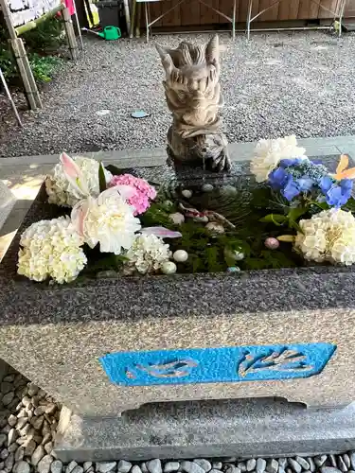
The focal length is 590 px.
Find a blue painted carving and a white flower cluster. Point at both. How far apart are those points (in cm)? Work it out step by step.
Blue painted carving: at (217, 364), depth: about 137.6 cm
White flower cluster: at (51, 251), depth: about 128.4 cm
Offset in the image plane: about 45.6 cm
Depth offset = 137.6 - 128.4 = 9.2 cm
Distance = sqrt(offset in the image plane^2 + depth offset^2) = sqrt(45.6^2 + 9.2^2) = 46.5 cm
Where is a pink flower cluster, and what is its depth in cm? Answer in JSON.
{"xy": [140, 190], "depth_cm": 149.0}
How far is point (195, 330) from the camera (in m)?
1.251
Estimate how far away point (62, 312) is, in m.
1.240
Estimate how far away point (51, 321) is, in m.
1.230
